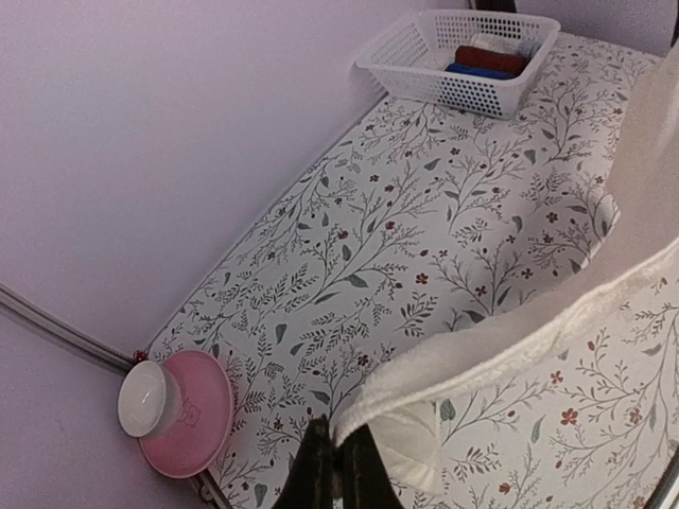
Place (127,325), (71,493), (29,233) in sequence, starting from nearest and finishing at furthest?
(71,493), (29,233), (127,325)

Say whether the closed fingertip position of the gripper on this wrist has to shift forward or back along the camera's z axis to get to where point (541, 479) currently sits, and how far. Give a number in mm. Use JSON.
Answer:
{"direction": "forward", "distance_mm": 178}

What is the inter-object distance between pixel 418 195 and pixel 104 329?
58.2cm

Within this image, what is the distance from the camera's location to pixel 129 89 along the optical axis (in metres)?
0.42

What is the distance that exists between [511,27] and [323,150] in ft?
1.52

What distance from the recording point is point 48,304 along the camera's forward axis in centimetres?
45.5

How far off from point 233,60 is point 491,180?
0.44 meters

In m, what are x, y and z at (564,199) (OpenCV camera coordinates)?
(0.314, -0.069, 0.427)

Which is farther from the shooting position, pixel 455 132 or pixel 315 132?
pixel 315 132

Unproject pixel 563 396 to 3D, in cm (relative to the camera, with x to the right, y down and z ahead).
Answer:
(23.9, 15.4, 30.8)

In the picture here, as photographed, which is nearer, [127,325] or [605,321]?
[605,321]

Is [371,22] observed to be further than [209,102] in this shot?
Yes

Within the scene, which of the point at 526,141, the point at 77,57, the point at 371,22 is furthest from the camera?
the point at 371,22

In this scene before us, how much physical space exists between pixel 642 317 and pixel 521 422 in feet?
0.61

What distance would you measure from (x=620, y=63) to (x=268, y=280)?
809 mm

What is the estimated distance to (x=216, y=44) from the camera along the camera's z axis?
47.6cm

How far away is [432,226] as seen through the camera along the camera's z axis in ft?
1.63

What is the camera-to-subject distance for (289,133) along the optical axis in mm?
639

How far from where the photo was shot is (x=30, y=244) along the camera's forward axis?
1.328 ft

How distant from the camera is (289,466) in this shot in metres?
0.39

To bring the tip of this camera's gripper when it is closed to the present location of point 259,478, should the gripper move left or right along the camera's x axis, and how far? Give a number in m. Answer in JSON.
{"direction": "left", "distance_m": 0.097}

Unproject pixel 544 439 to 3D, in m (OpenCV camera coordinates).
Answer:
(0.213, 0.194, 0.293)

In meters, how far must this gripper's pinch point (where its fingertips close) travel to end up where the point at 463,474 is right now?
0.31

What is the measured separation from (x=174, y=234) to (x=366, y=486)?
1.932ft

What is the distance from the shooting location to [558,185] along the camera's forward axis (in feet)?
1.45

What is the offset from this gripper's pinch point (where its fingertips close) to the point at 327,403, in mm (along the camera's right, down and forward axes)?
(-12, 135, 321)

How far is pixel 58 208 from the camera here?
420 mm
